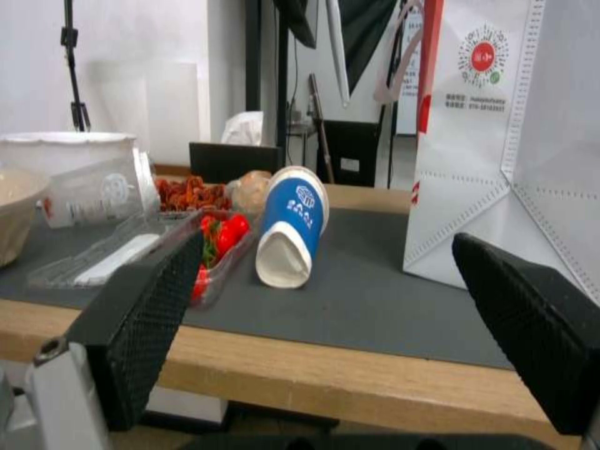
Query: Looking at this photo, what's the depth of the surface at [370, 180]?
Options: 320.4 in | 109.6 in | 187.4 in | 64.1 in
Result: 109.6 in
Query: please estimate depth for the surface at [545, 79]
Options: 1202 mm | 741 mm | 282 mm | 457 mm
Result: 282 mm
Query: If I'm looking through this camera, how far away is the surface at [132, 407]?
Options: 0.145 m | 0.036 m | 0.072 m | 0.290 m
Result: 0.072 m
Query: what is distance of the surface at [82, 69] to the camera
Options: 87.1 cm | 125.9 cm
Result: 87.1 cm
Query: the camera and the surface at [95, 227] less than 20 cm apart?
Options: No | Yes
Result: No
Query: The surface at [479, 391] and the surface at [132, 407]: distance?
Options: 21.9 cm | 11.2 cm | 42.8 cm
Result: 21.9 cm
